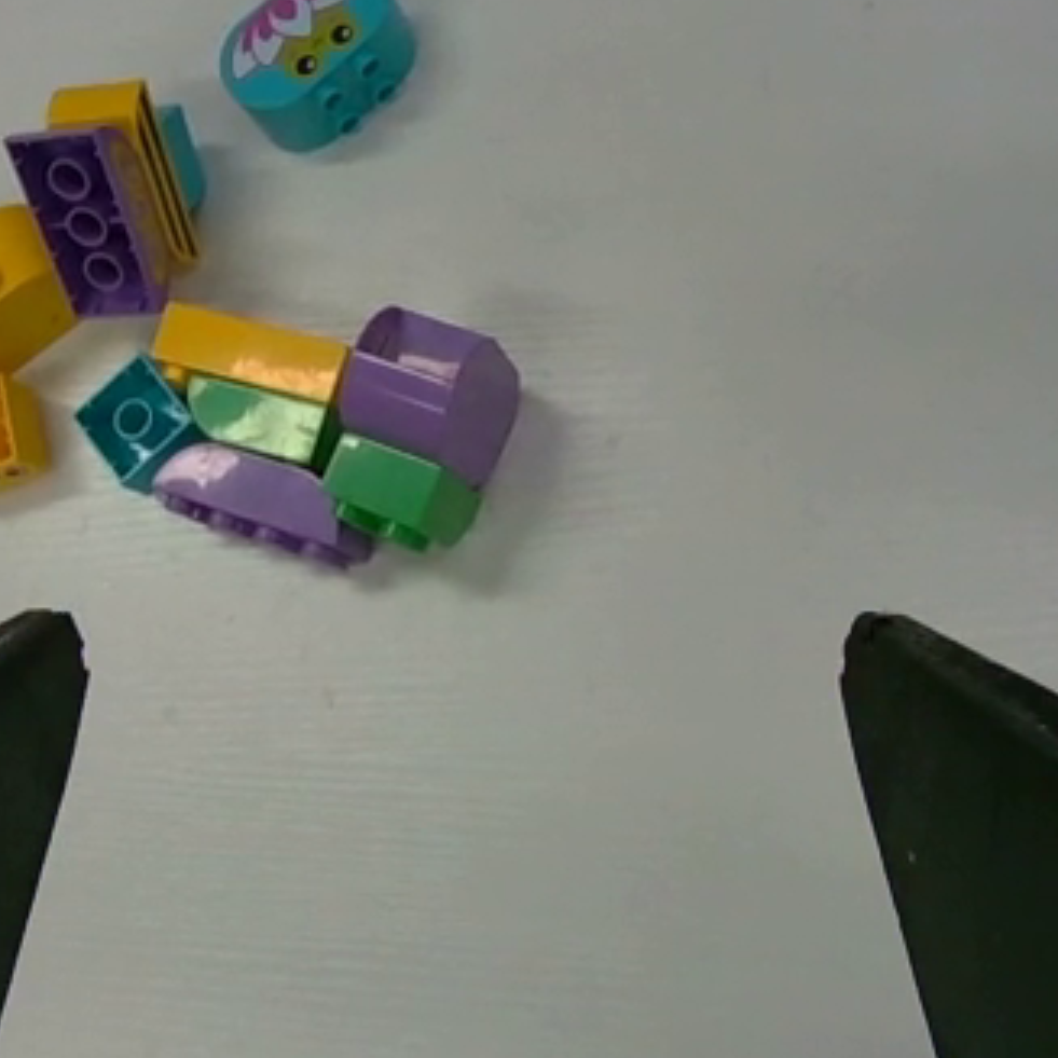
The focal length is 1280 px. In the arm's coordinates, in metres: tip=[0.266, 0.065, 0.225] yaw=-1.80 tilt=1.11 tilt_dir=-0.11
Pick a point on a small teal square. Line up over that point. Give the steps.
Small teal square: at (137, 418)
Where the gripper would land: (654, 720)
Error right in the image ~ -0.160 m
Error up in the image ~ 0.097 m
Image right, in the arm's axes = (cos(yaw), sin(yaw)) = (cos(-1.80), sin(-1.80)) = (-0.227, -0.974)
Image up, in the arm's axes = (-sin(yaw), cos(yaw)) = (0.974, -0.227)
Move = error right * image right + error up * image up = -0.160 * (-0.227, -0.974) + 0.097 * (0.974, -0.227) = (0.131, 0.134) m
New position = tip + move = (0.266, 0.065) + (0.131, 0.134) = (0.397, 0.199) m
Length of the move = sqrt(0.131**2 + 0.134**2) = 0.187 m
Lined up before the move (within 0.02 m)? 0.187 >= 0.02, so no
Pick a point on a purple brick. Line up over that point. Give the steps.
Purple brick: at (435, 386)
Where the gripper would land: (654, 720)
Error right in the image ~ -0.047 m
Error up in the image ~ 0.084 m
Image right, in the arm's axes = (cos(yaw), sin(yaw)) = (cos(-1.80), sin(-1.80)) = (-0.227, -0.974)
Image up, in the arm's axes = (-sin(yaw), cos(yaw)) = (0.974, -0.227)
Move = error right * image right + error up * image up = -0.047 * (-0.227, -0.974) + 0.084 * (0.974, -0.227) = (0.092, 0.027) m
New position = tip + move = (0.266, 0.065) + (0.092, 0.027) = (0.358, 0.092) m
Length of the move = sqrt(0.092**2 + 0.027**2) = 0.096 m
Lined up before the move (within 0.02 m)? 0.096 >= 0.02, so no
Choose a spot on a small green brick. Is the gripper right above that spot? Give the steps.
Small green brick: at (396, 496)
Where the gripper would land: (654, 720)
Error right in the image ~ -0.063 m
Error up in the image ~ 0.059 m
Image right, in the arm's axes = (cos(yaw), sin(yaw)) = (cos(-1.80), sin(-1.80)) = (-0.227, -0.974)
Image up, in the arm's axes = (-sin(yaw), cos(yaw)) = (0.974, -0.227)
Move = error right * image right + error up * image up = -0.063 * (-0.227, -0.974) + 0.059 * (0.974, -0.227) = (0.072, 0.048) m
New position = tip + move = (0.266, 0.065) + (0.072, 0.048) = (0.338, 0.113) m
Length of the move = sqrt(0.072**2 + 0.048**2) = 0.087 m
Lined up (within 0.02 m)? 0.087 >= 0.02, so no
